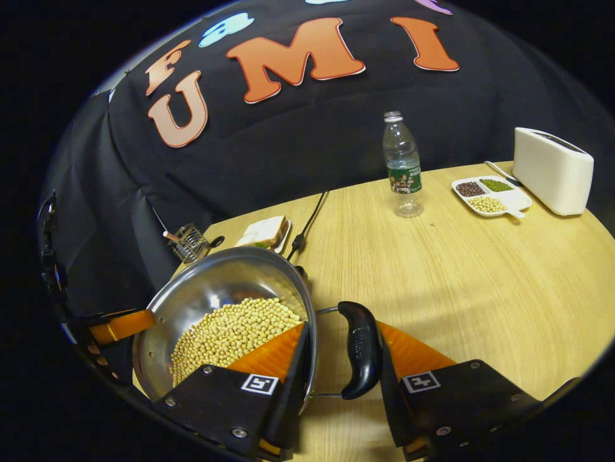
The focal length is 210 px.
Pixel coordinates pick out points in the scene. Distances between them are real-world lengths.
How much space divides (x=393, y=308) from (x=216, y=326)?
234 mm

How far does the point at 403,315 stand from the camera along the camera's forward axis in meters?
0.218

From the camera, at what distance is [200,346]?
195mm

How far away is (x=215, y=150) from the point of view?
621 millimetres

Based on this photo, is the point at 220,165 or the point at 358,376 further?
the point at 220,165

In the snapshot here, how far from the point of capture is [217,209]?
813 mm

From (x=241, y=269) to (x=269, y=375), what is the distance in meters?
0.190

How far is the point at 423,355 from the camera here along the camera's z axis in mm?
76

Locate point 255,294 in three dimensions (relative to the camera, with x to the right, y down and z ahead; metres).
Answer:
(-0.069, 0.092, 0.251)

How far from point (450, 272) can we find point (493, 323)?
11.3 centimetres

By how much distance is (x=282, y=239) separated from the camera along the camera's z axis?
0.445 m

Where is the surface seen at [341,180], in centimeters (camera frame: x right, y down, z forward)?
(10.7, -18.8, 65.5)

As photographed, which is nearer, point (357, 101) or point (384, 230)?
point (384, 230)

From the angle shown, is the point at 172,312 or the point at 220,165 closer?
the point at 172,312

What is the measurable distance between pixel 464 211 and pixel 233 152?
0.691 metres

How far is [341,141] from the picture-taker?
0.565m

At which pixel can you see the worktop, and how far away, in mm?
[471, 282], 207 mm

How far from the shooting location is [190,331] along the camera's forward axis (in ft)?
0.746
